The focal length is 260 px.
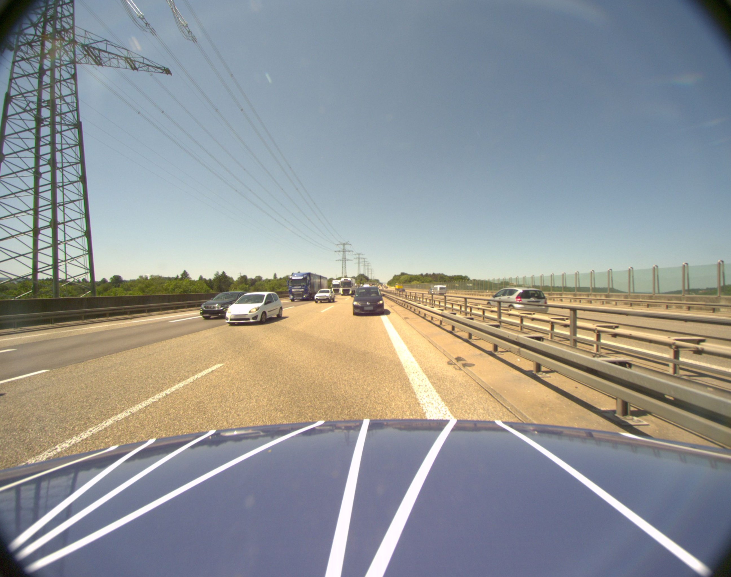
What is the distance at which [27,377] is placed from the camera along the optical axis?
5.50m

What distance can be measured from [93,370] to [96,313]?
12702mm

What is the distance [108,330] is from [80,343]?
12.5ft

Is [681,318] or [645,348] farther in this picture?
[681,318]

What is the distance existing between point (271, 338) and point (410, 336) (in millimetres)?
4783

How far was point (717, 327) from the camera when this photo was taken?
452 inches

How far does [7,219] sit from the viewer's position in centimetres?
3084

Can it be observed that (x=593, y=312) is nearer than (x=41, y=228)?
Yes

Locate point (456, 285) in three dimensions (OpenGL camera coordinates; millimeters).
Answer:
(24815, 1535, -71270)

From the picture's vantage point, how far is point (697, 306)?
17833 millimetres

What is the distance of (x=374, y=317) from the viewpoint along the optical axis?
46.6 ft

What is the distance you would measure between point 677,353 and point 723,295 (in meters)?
23.7

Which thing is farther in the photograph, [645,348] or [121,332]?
[121,332]

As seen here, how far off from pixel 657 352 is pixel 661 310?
23.3m

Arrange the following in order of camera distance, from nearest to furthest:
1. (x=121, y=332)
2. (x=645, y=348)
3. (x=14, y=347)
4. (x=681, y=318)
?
(x=645, y=348)
(x=14, y=347)
(x=121, y=332)
(x=681, y=318)

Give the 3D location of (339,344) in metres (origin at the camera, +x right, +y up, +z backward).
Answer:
(-0.84, -1.59, -7.70)

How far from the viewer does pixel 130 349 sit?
25.7ft

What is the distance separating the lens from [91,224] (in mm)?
36287

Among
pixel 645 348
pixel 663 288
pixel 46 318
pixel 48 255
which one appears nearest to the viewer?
pixel 645 348

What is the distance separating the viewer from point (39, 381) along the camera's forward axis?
5.17 metres

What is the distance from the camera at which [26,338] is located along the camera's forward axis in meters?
10.6

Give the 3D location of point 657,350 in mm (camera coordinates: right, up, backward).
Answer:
(4720, -955, -4164)

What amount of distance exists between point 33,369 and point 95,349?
2087 millimetres
